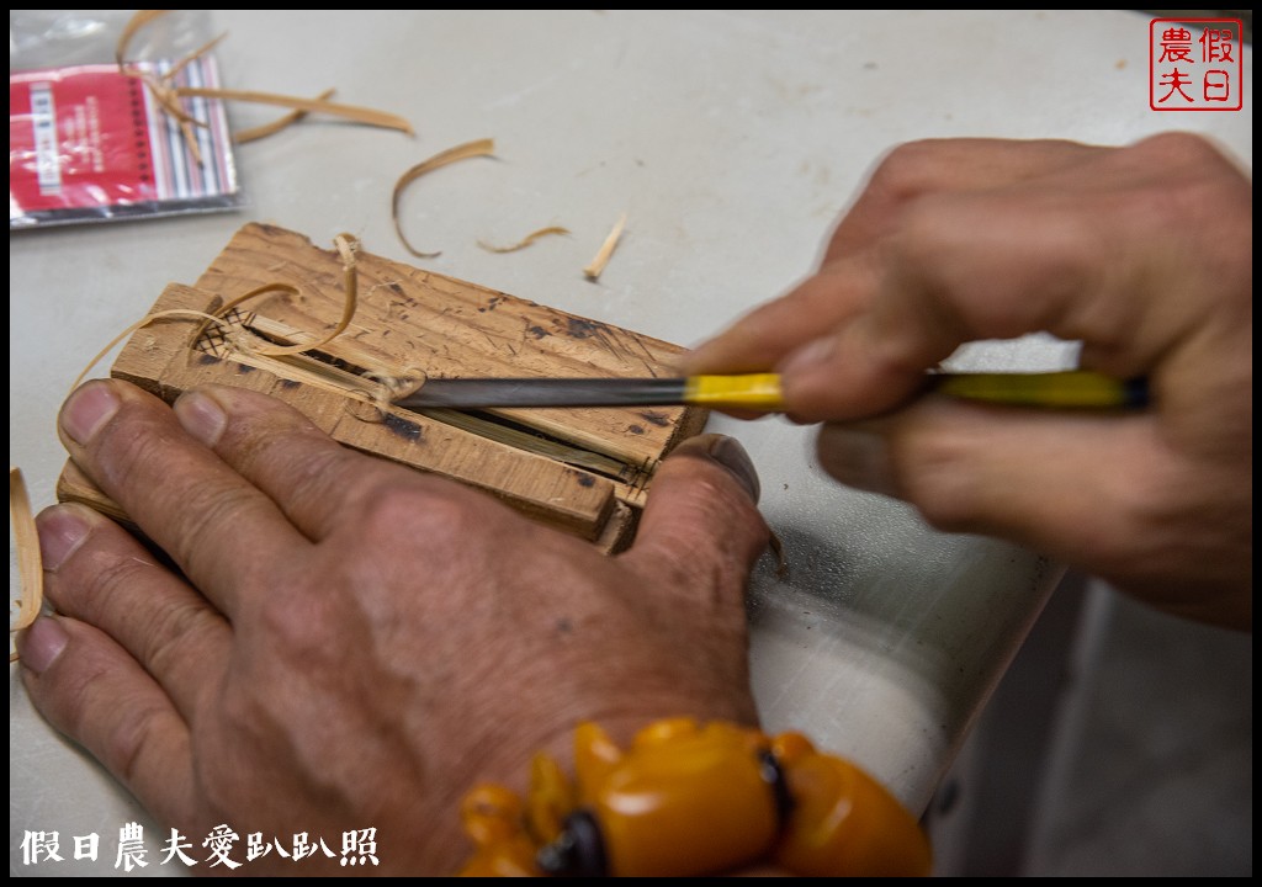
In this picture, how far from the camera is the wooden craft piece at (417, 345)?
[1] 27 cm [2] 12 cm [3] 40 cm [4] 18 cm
[3] 40 cm
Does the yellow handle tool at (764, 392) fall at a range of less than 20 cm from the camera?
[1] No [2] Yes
[1] No
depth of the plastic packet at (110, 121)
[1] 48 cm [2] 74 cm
[1] 48 cm
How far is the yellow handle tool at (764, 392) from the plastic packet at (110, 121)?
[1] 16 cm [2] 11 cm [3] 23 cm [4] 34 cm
[3] 23 cm
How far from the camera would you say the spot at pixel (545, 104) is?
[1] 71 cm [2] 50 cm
[2] 50 cm
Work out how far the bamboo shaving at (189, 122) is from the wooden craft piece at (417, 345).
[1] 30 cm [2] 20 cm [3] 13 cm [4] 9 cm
[3] 13 cm
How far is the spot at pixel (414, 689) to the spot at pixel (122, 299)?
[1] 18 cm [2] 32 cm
[1] 18 cm
